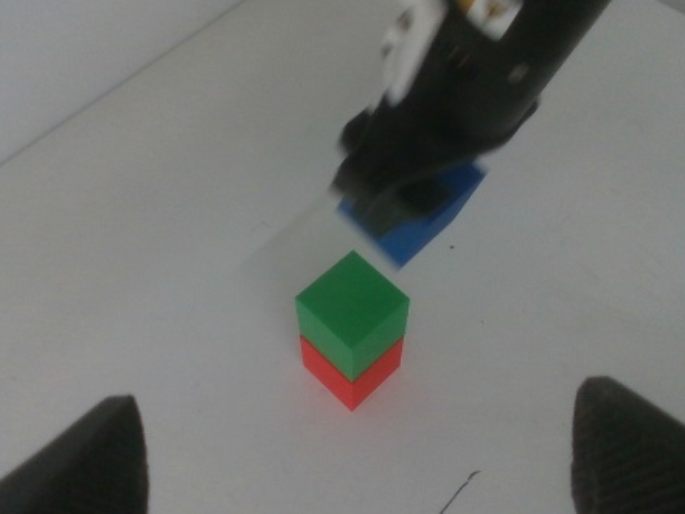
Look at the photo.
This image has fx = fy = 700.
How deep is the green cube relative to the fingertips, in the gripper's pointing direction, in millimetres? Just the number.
269

